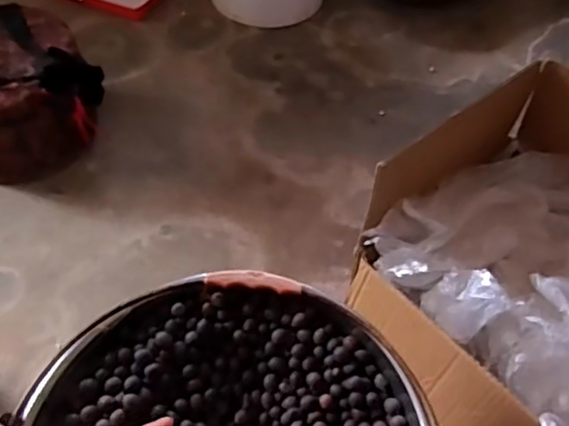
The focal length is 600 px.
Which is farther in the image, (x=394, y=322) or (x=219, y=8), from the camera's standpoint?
(x=219, y=8)

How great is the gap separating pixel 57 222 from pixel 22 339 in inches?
7.79

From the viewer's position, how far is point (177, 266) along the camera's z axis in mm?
939

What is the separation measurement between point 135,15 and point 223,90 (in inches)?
11.59

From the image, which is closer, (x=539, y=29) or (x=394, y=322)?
(x=394, y=322)

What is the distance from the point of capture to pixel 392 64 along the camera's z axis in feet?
3.990

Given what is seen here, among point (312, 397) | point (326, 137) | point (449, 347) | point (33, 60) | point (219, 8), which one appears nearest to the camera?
point (312, 397)

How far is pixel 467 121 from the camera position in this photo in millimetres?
666

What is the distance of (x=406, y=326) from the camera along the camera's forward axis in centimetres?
70.2

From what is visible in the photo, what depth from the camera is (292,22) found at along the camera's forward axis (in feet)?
4.177

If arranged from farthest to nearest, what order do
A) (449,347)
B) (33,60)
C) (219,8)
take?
(219,8) > (33,60) > (449,347)

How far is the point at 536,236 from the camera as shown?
756 millimetres

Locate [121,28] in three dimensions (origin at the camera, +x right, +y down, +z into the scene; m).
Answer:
(-0.339, -0.384, 1.236)

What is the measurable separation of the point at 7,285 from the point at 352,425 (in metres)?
0.589

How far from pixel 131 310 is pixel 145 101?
0.653 m

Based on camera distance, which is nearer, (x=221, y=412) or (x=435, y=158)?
(x=221, y=412)

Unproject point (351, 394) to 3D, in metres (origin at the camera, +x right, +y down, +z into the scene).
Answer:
(0.061, 0.163, 0.546)

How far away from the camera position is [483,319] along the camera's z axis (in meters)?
0.601

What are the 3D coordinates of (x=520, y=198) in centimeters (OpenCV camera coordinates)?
(29.1, -1.8, 72.9)

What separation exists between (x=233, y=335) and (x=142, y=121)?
639mm

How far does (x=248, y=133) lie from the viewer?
1088 millimetres

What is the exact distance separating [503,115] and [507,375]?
330 millimetres

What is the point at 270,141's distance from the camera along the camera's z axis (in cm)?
108.4
